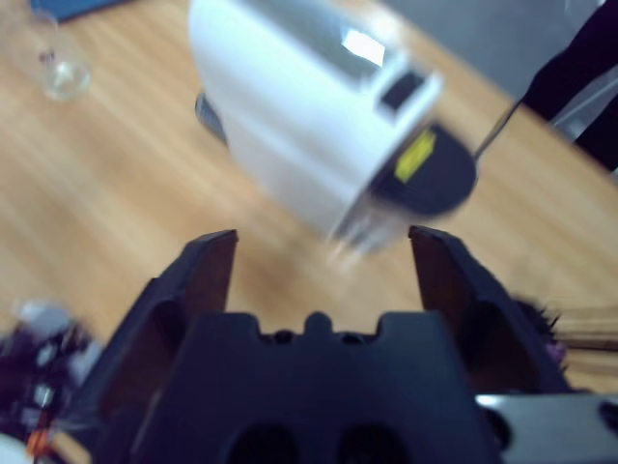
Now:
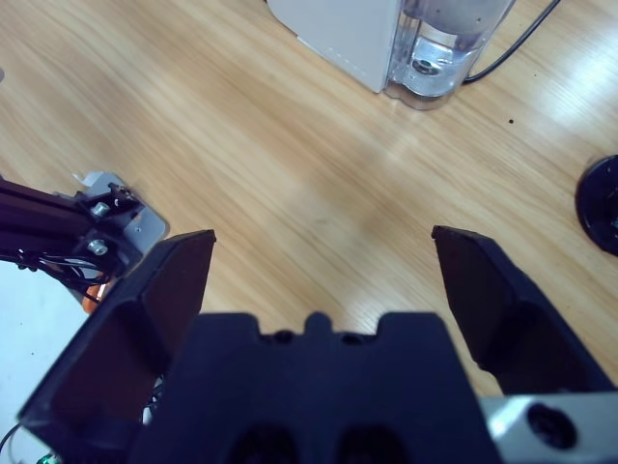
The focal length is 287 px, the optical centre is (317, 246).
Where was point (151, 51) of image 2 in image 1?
[109, 177]
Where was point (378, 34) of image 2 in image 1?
[329, 216]
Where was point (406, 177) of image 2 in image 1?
[349, 313]
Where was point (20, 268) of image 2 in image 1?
out of view
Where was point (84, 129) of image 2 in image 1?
[26, 252]
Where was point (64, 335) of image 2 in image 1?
out of view
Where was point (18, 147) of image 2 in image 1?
out of view
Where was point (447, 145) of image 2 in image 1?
[381, 285]
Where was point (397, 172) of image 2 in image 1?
[342, 308]
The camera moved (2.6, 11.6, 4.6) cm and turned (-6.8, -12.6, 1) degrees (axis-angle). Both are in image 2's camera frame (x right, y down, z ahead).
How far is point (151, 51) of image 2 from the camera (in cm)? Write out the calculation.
Match in image 1: (109, 177)
Lens distortion: small
With the camera's turn undone = (109, 177) rotated by (6.8, 12.6, -1) degrees = (187, 153)
Shift in y = 153 - 51 = 102 px
Pixels from centre = 153 - 246 = -93 px
Depth = (focal length * move down - pixels from centre * move ahead) / shift = (287 * 11.6 - (-93) * 4.6) / 102 = (3329.2 - (-427.8)) / 102 = 3757 / 102 = 36.8 cm
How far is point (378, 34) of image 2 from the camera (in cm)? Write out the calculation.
Match in image 1: (329, 216)
Lens distortion: small
With the camera's turn undone = (329, 216) rotated by (6.8, 12.6, -1) degrees = (394, 178)
Shift in y = 178 - 34 = 144 px
Pixels from centre = 178 - 246 = -68 px
Depth = (focal length * move down - pixels from centre * move ahead) / shift = (287 * 11.6 - (-68) * 4.6) / 144 = (3329.2 - (-312.8)) / 144 = 3642 / 144 = 25.3 cm
